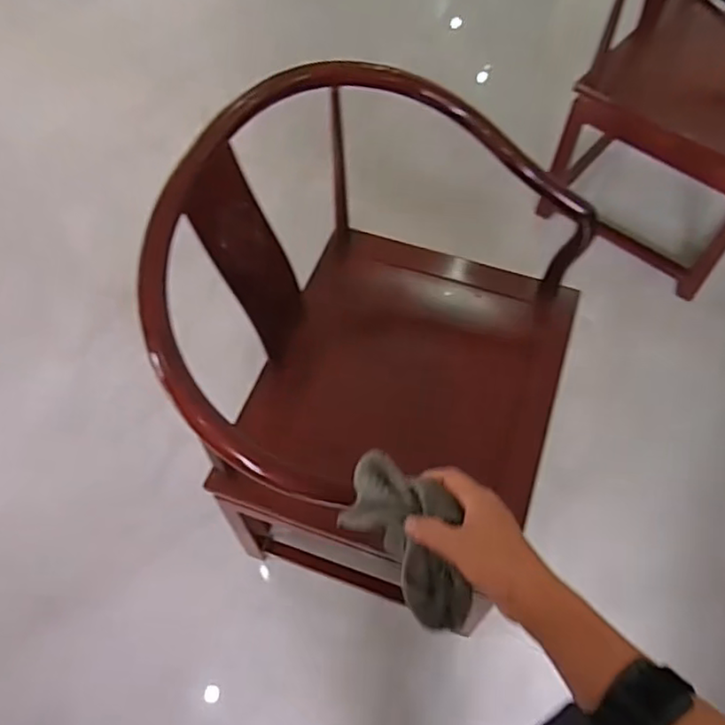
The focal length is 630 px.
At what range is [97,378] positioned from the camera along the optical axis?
153.4cm

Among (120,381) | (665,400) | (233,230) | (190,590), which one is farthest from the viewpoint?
(665,400)

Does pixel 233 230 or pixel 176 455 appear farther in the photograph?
pixel 176 455

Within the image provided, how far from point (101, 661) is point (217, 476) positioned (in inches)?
26.02

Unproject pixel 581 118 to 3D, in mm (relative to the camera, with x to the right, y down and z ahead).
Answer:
(558, -621, 1611)

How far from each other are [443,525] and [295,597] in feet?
3.09

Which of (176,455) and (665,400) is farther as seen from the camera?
(665,400)

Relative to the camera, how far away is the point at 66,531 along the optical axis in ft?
4.65

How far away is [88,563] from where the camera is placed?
4.620ft

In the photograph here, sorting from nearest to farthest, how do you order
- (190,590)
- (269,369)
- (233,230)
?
(233,230) → (269,369) → (190,590)

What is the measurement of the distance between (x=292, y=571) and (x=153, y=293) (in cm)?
82.1

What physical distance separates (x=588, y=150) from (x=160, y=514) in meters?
1.59

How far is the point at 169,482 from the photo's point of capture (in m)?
1.42

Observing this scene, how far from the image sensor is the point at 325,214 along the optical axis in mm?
1159

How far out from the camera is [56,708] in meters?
1.32

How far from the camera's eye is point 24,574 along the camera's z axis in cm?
139.6

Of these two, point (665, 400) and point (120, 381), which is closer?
point (120, 381)

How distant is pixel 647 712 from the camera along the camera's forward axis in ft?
1.20

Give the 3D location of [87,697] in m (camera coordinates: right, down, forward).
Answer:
(-0.575, 0.701, 1.325)

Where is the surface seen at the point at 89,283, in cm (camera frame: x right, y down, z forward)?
(-70.7, -20.6, 164.3)

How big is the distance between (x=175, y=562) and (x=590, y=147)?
5.421 feet

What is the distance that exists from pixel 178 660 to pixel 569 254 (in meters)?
1.12

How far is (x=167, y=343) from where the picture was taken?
2.290 feet
